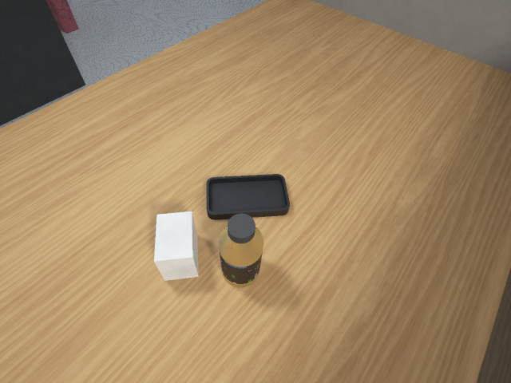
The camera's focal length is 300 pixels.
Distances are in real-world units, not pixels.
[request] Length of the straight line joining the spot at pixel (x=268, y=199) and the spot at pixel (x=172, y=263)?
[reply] 0.188 metres
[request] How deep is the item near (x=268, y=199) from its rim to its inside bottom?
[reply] 0.012 metres
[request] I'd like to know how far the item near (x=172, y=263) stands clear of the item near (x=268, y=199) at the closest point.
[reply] 0.032 metres
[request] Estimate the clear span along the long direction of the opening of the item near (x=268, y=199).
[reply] 0.121 metres
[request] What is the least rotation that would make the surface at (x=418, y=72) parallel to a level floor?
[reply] 0°
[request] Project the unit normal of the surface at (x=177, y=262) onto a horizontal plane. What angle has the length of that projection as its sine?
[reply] 88°
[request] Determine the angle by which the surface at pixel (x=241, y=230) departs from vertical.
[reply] 90°
